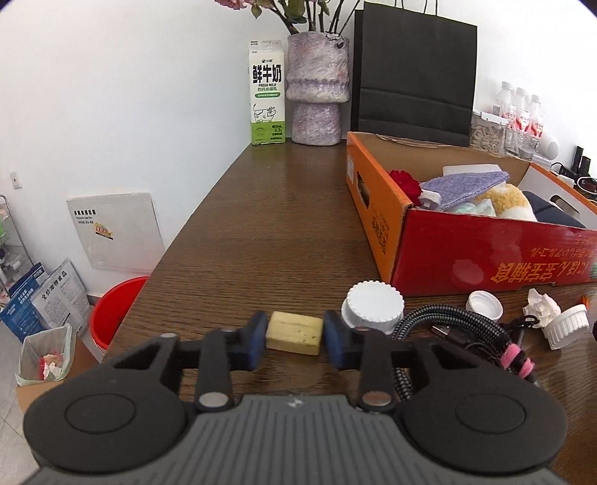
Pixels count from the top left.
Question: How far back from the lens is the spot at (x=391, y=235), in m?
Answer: About 0.178 m.

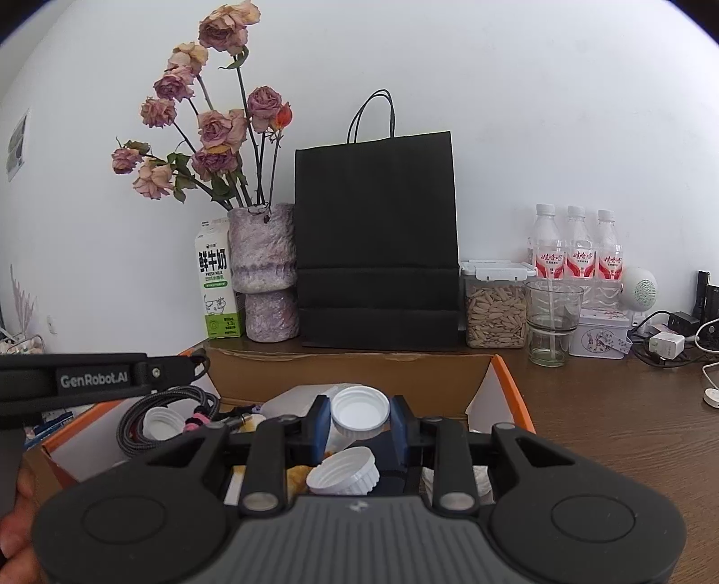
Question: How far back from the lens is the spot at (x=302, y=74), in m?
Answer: About 0.528 m.

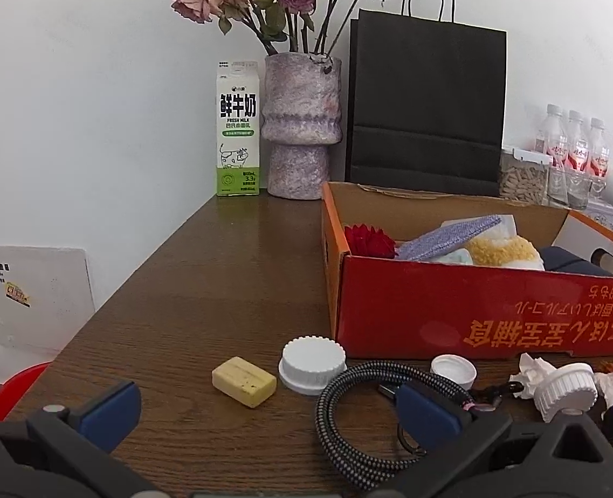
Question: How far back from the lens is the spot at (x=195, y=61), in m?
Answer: About 0.697 m.

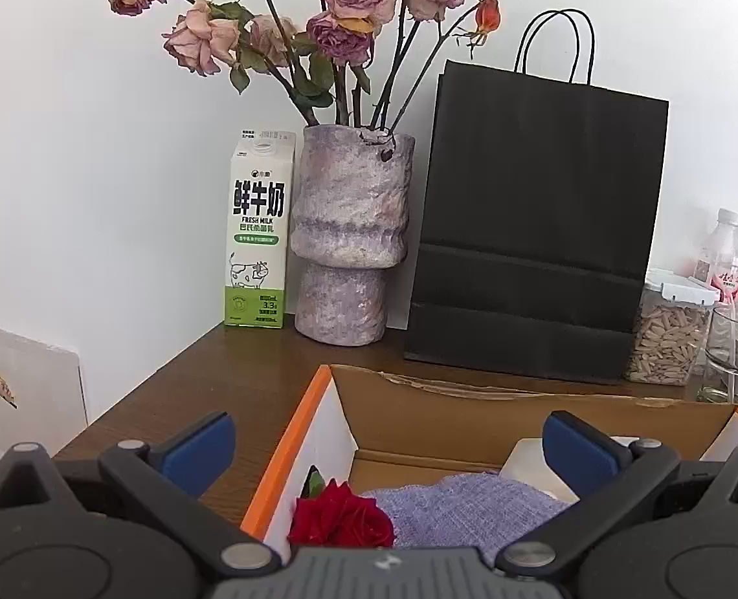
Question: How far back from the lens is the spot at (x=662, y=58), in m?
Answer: About 0.499 m.

